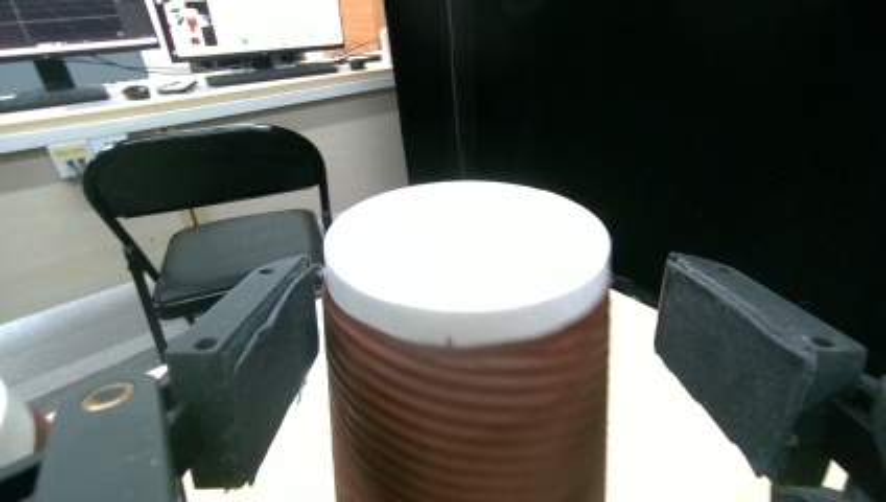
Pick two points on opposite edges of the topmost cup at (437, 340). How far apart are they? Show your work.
Actual size ~ 6.0 cm
Edges: (327, 340), (607, 340)
Size in pixels = 607 - 327 = 280 px
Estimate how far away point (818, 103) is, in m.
0.65
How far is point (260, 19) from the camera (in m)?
1.63
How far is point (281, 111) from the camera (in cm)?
147.6
